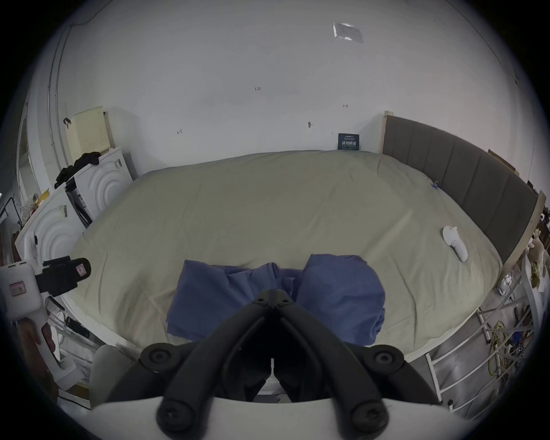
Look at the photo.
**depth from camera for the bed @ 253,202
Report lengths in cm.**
approximately 54.8 cm

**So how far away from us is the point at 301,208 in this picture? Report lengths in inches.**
approximately 19.9 in

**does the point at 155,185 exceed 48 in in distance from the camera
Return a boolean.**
false

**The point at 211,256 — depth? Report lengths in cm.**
approximately 37.6 cm

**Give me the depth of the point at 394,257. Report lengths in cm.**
approximately 32.3 cm

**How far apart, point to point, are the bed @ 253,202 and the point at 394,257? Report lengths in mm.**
approximately 455 mm

